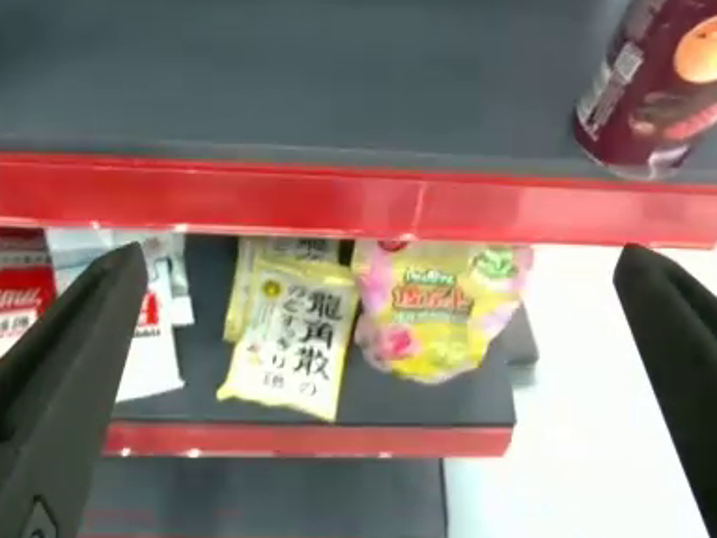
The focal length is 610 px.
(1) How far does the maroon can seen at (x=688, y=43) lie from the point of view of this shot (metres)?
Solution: approximately 0.272 metres
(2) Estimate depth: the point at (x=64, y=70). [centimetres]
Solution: approximately 34.5 centimetres
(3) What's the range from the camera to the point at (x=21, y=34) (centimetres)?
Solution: approximately 36.2 centimetres
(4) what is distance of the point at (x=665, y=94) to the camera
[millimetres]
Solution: approximately 293 millimetres
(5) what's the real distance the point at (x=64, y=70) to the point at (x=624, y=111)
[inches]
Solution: approximately 11.8 inches
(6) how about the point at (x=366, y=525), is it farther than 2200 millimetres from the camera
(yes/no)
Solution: no
